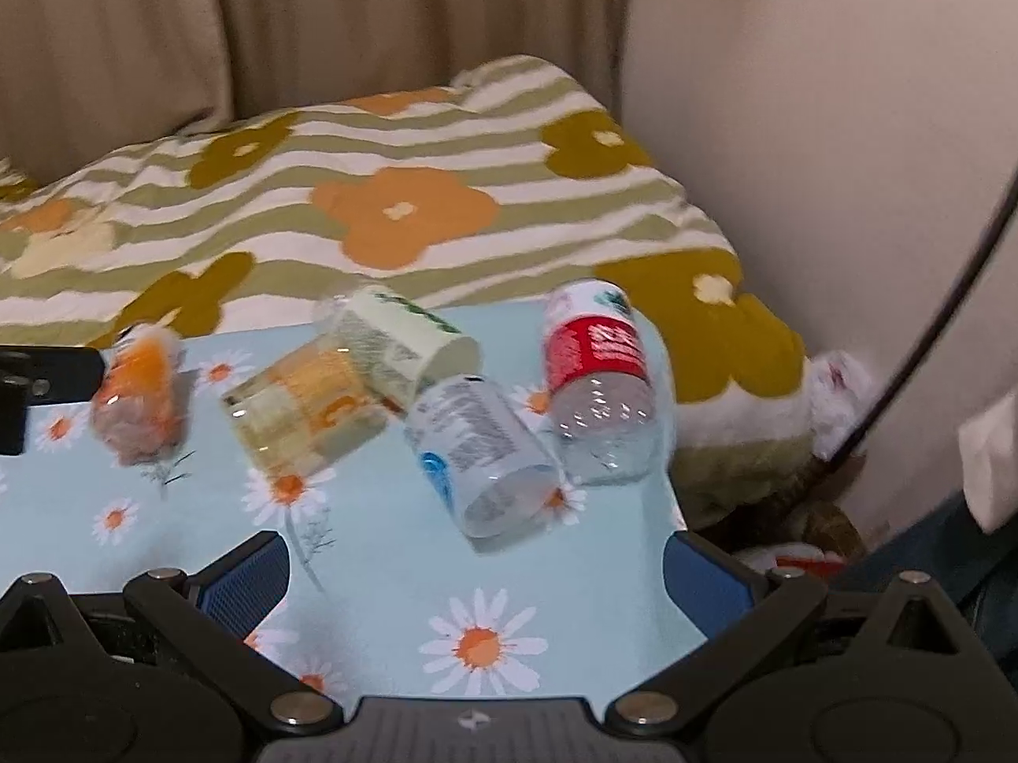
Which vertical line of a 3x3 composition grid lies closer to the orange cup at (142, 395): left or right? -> left
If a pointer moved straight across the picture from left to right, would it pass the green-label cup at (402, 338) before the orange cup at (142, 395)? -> no
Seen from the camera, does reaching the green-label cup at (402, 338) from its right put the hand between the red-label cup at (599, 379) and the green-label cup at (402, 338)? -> yes
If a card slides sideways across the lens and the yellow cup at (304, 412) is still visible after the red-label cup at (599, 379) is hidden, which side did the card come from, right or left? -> right
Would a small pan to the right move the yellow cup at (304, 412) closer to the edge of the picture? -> yes
